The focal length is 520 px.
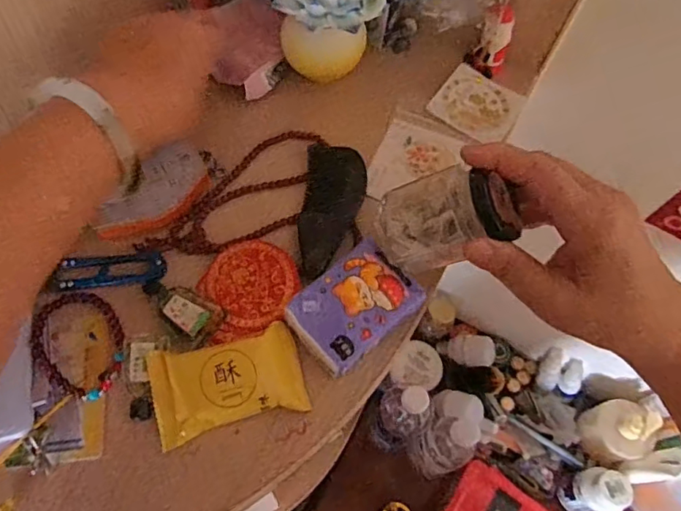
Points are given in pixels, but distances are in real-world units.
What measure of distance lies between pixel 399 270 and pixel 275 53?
212 mm

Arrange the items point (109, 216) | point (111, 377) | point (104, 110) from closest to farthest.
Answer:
1. point (104, 110)
2. point (111, 377)
3. point (109, 216)

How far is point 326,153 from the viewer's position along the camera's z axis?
0.391 m

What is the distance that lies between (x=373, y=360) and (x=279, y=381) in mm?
62

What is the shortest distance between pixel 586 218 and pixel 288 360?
0.179 meters

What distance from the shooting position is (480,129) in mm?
423

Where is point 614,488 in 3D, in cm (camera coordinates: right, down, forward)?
(35.2, 30.2, 72.5)

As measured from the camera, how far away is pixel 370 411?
2.597ft

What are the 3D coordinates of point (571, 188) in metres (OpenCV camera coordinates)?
(0.116, -0.034, 0.275)

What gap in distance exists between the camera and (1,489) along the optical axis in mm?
269

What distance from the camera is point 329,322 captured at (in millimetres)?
310

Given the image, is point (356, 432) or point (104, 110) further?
point (356, 432)

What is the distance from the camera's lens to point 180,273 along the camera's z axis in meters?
0.335

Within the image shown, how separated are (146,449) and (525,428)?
660 mm

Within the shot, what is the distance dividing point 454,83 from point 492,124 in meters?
0.048

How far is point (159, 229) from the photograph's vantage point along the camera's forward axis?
1.152 feet

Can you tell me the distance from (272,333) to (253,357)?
2.0 centimetres

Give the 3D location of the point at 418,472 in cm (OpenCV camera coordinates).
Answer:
(10.9, 30.9, 77.0)

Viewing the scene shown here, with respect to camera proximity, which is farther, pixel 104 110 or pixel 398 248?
pixel 398 248

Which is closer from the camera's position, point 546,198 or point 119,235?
point 546,198

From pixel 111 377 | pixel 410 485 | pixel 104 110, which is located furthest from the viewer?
pixel 410 485

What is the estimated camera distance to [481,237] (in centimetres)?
29.3

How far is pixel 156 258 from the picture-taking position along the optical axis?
34.1cm
